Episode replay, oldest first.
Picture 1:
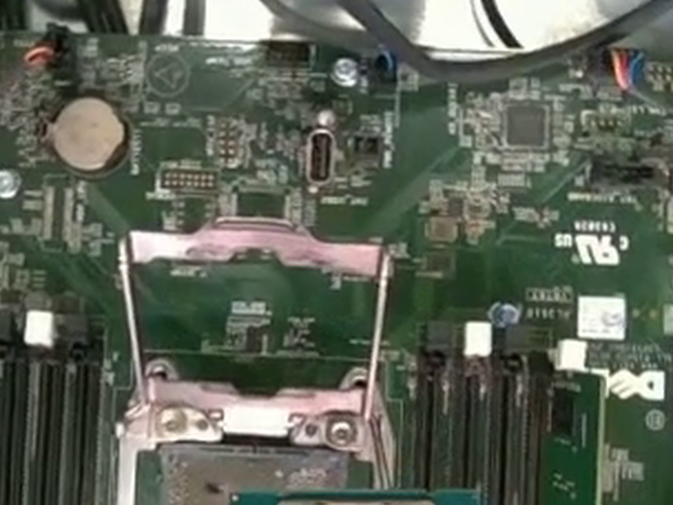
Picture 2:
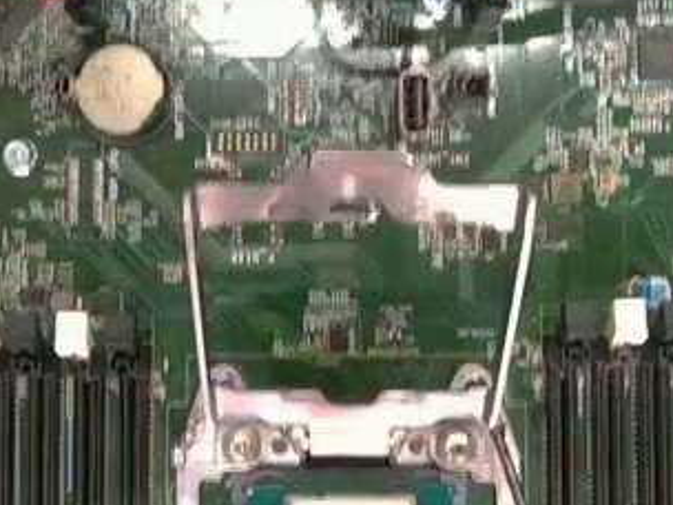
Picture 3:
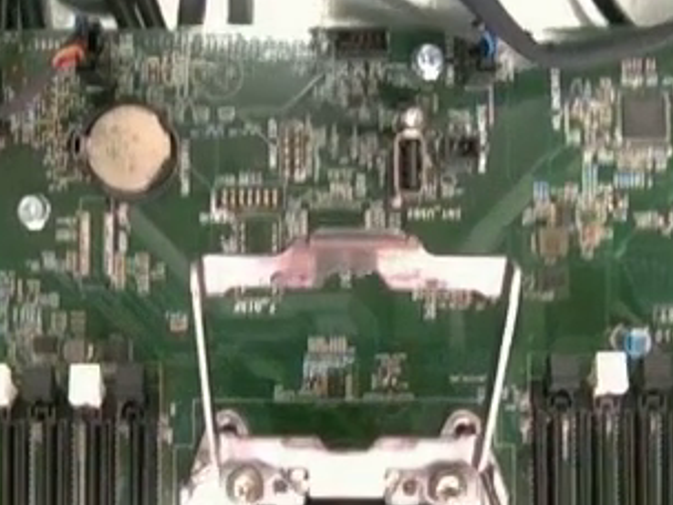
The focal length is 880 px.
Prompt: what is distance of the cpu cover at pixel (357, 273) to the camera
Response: 20.8 centimeters.

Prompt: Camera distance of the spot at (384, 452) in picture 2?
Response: 18.9 centimeters.

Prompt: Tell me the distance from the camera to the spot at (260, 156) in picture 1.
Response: 24.8 centimeters.

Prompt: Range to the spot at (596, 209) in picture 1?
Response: 24.9 centimeters.

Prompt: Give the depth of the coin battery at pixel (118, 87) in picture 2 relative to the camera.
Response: 19.3 centimeters.

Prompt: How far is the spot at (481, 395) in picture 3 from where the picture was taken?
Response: 20.4 centimeters.

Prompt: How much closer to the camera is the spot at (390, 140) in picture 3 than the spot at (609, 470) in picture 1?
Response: 3.3 centimeters.

